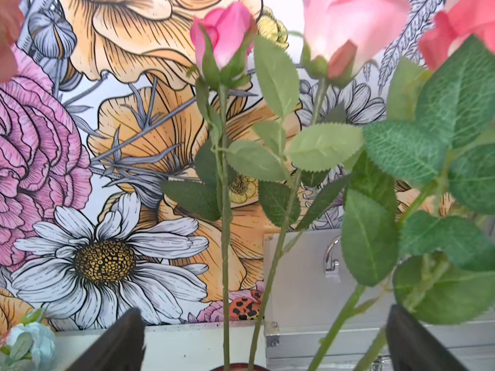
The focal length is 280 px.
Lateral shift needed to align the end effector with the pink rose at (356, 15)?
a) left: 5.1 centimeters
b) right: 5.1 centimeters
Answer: b) right: 5.1 centimeters
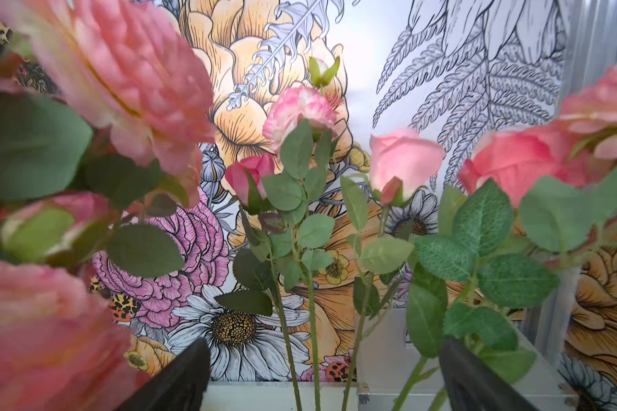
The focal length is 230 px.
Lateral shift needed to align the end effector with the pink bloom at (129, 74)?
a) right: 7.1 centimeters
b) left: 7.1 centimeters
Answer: b) left: 7.1 centimeters
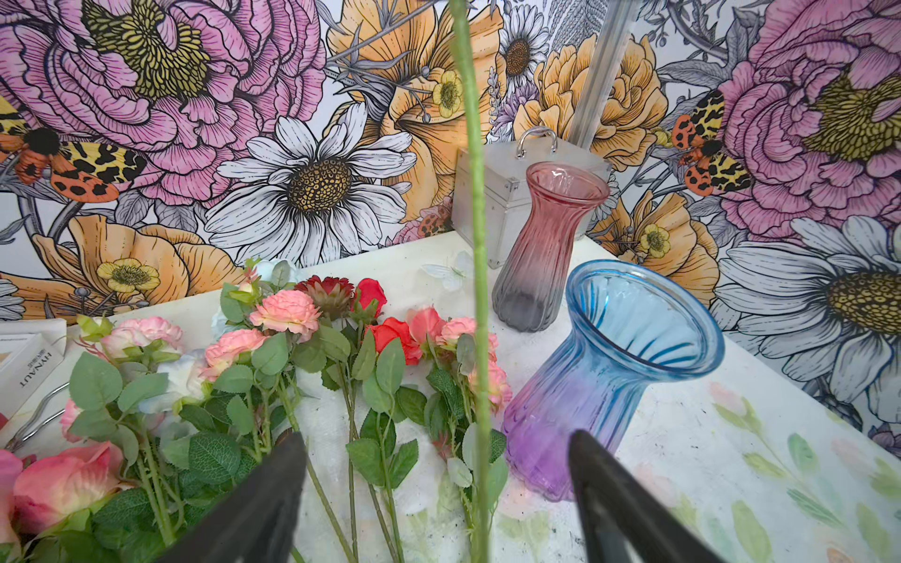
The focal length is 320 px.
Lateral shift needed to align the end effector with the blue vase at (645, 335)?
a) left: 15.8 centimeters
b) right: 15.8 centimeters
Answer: b) right: 15.8 centimeters
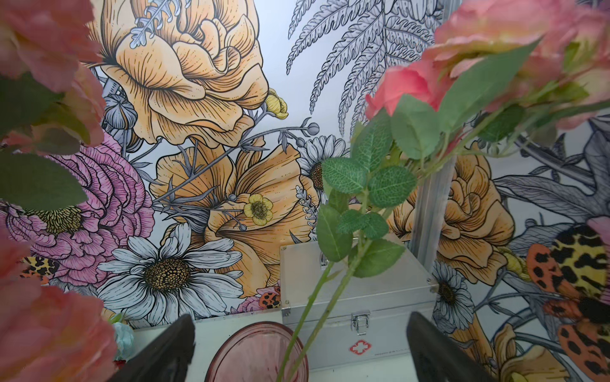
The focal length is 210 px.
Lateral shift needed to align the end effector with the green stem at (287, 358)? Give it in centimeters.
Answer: left: 1.3 centimeters
